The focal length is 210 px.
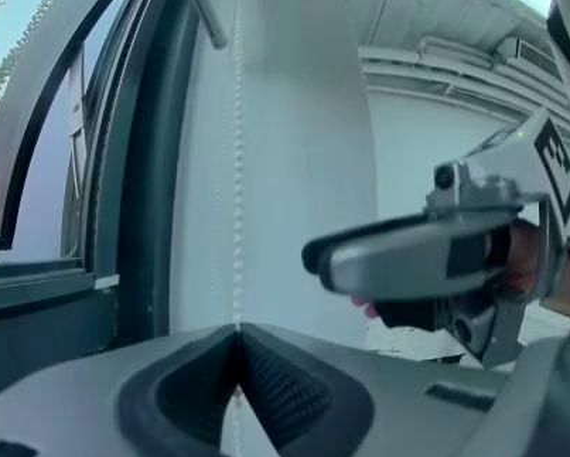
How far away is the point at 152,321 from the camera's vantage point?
190 mm

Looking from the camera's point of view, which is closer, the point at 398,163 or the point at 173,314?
the point at 173,314

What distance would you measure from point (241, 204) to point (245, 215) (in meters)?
0.014

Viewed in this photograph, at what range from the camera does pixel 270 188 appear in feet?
0.755

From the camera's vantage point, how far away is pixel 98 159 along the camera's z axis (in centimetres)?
14.6

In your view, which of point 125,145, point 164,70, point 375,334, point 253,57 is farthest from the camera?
point 375,334

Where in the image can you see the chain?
[236, 146]

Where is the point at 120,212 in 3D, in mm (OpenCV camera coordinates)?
(-179, -17, 190)

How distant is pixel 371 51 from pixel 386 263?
6.975ft

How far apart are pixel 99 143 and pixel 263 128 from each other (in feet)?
0.584

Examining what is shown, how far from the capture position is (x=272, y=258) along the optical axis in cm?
22.8

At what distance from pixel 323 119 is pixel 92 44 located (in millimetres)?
387

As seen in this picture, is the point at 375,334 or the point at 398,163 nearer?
the point at 375,334

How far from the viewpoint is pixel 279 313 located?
22.7 centimetres

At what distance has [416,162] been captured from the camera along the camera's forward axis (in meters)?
1.828

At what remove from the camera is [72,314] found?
0.128 m

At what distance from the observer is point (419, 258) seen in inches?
3.49

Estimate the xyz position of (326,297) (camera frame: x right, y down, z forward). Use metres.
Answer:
(0.045, 0.073, 0.226)
